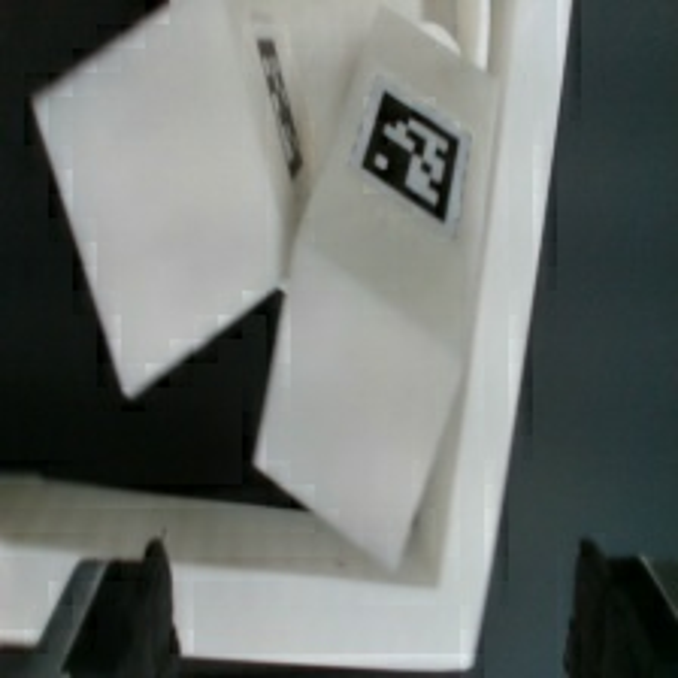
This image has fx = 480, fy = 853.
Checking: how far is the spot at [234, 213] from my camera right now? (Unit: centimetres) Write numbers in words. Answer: Nine centimetres
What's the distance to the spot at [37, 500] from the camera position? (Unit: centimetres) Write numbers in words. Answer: Seventeen centimetres
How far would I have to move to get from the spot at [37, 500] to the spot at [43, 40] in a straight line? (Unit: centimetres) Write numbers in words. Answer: Nine centimetres
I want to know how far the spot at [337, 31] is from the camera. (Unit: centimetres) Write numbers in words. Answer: Seventeen centimetres
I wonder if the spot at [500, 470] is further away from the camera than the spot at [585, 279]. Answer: No
